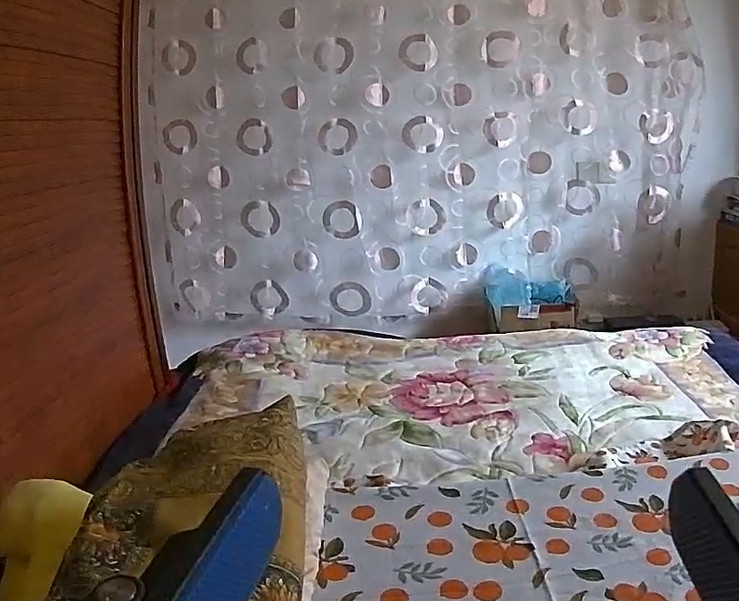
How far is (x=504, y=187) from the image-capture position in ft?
6.812

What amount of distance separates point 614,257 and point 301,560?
204.4 cm

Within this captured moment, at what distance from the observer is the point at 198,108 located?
2.027 metres

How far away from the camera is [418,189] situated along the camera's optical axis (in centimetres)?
209.3

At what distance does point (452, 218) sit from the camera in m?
2.118

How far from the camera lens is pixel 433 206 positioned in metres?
2.107

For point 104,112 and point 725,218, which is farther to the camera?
point 725,218

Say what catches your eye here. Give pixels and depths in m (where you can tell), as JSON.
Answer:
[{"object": "wooden wardrobe", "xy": [13, 174], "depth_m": 0.768}, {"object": "folded mustard garment", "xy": [281, 570]}]

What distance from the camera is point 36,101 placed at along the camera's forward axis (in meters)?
0.810

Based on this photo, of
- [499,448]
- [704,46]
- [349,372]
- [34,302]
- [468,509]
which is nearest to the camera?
[468,509]

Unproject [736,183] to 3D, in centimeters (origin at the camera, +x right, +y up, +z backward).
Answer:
(148.4, 51.1, -193.2)

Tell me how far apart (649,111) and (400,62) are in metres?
0.988

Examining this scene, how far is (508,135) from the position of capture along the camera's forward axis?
202.2 centimetres

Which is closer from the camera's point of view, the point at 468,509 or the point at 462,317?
the point at 468,509

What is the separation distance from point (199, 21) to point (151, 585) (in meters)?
2.265

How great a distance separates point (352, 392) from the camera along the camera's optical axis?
4.194 ft

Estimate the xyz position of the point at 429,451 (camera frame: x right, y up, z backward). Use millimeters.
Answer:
(107, -279, -1019)

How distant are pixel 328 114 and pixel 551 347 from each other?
1192mm
